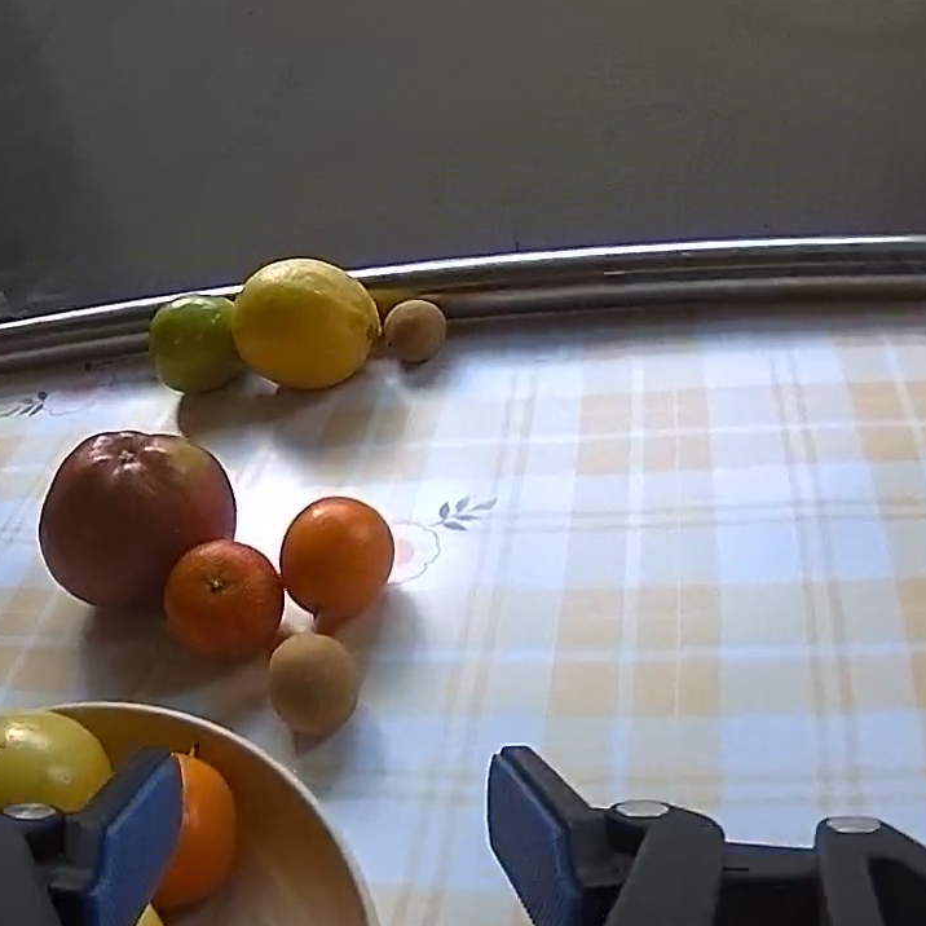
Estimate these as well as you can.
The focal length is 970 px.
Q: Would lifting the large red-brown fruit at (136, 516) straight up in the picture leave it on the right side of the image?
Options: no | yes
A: no
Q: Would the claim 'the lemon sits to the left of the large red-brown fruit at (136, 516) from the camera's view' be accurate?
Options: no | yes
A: no
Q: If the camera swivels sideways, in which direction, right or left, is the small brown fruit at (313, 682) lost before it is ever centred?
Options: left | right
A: right
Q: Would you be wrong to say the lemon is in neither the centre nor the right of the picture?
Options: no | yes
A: no
